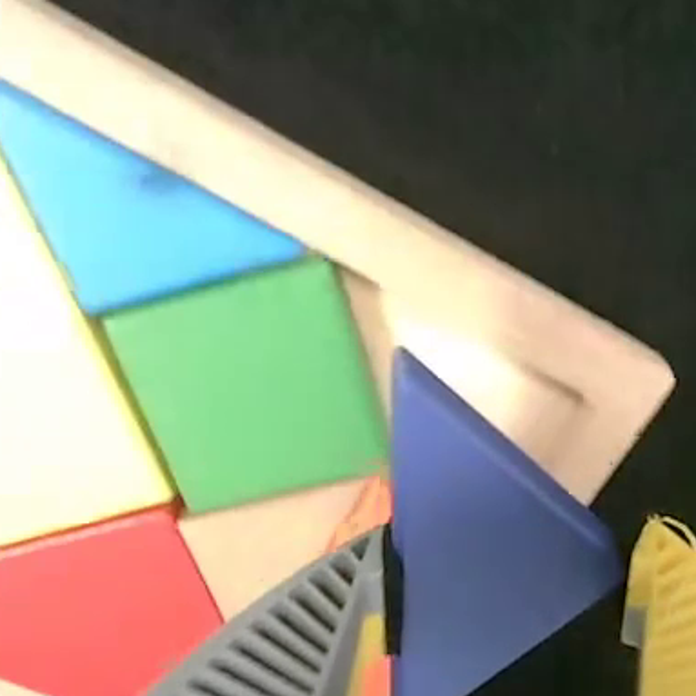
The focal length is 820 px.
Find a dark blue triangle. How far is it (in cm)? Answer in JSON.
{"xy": [477, 535], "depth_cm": 12.6}
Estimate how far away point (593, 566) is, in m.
0.13
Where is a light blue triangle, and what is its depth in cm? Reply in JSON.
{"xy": [113, 202], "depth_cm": 11.6}
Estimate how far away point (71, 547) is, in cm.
14.1
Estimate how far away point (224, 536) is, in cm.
14.4
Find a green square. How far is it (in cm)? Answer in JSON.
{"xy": [240, 380], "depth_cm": 12.8}
